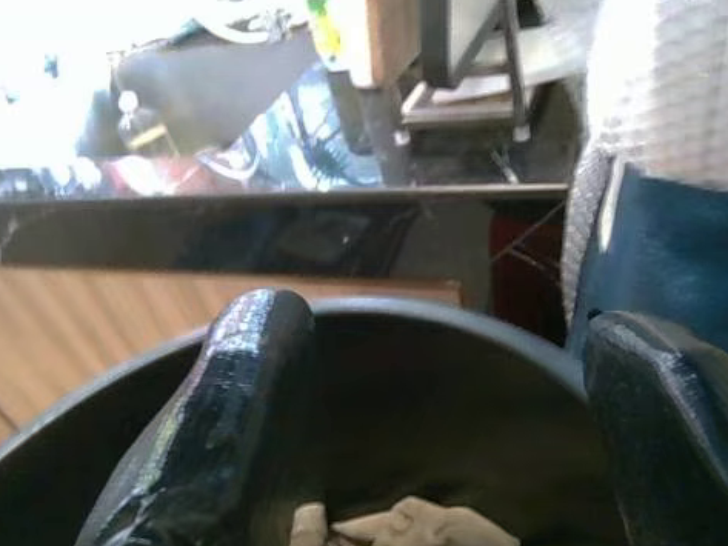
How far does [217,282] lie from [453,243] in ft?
0.953

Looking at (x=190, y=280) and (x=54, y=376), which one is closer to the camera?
(x=190, y=280)

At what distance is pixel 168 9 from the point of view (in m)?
1.026

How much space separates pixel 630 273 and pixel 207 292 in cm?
46.9

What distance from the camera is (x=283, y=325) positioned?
0.084 meters

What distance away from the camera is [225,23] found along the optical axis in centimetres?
96.5

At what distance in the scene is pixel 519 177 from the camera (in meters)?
0.448

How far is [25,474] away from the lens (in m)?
0.272

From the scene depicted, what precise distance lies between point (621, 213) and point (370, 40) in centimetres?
22.6

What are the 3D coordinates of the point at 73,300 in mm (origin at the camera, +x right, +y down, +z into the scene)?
(-372, 36, 812)

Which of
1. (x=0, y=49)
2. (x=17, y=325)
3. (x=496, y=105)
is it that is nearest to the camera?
(x=496, y=105)

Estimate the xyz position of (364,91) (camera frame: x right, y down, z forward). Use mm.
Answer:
(0, -194, 663)

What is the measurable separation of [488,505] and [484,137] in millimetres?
304

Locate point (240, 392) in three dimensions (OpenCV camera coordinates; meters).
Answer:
(-0.013, 0.013, 0.069)

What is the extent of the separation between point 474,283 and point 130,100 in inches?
30.78

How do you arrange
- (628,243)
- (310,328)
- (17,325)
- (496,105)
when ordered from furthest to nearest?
1. (17,325)
2. (496,105)
3. (628,243)
4. (310,328)

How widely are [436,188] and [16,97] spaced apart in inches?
34.14

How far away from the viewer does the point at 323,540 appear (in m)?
0.325

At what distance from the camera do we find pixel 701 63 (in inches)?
9.21

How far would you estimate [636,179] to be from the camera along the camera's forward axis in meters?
0.315

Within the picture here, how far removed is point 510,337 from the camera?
22.4cm

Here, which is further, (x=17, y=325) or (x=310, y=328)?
(x=17, y=325)

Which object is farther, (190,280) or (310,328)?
(190,280)
